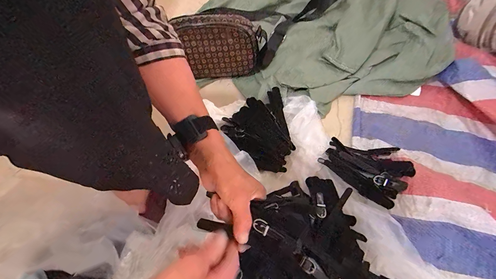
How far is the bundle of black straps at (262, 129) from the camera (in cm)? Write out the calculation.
Opposite edges: (252, 97), (273, 172)
True size ≈ 16.5 cm
Apparent size = √((273 - 252)² + (172 - 97)²) = 78 px
Focal length ≈ 240 px
Depth = focal length · true size / apparent size = 240 · 16.5 / 78 = 50.8 cm
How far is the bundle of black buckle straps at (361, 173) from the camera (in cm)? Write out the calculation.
Opposite edges: (331, 139), (407, 188)
True size ≈ 16.9 cm
Apparent size = √((407 - 331)² + (188 - 139)²) = 90 px
Depth = focal length · true size / apparent size = 240 · 16.9 / 90 = 45.1 cm
